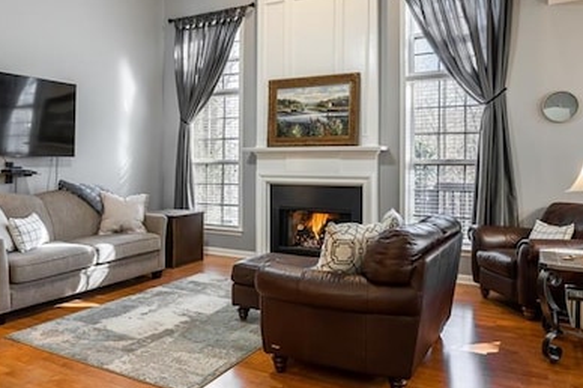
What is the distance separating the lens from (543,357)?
3.48m

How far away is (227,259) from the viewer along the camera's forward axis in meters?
6.39

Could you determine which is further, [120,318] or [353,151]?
[353,151]

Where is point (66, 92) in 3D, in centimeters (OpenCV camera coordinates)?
(-250, -112, 526)

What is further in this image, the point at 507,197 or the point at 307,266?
the point at 507,197

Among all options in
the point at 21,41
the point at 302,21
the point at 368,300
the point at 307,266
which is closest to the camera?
the point at 368,300

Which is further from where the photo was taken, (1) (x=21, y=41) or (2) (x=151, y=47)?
(2) (x=151, y=47)

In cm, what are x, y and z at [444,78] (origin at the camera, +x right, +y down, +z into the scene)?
(158, -122, 544)

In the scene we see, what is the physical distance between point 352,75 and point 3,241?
152 inches

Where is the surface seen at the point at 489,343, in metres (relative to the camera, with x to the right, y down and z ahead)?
(1.34, 1.03, 3.71)

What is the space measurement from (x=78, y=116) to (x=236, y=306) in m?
3.16

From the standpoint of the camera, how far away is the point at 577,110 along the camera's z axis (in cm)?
493

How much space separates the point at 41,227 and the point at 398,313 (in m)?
3.25

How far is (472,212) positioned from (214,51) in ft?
12.0

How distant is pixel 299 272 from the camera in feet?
9.57

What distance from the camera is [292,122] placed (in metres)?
5.94

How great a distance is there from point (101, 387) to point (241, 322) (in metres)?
1.33

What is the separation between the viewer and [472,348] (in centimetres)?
360

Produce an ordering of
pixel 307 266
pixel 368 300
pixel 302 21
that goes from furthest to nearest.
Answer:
pixel 302 21 > pixel 307 266 > pixel 368 300

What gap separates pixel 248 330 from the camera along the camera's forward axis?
148 inches

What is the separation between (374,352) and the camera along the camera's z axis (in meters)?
2.77

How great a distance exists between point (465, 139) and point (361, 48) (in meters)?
1.46

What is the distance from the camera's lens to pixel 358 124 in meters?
5.63
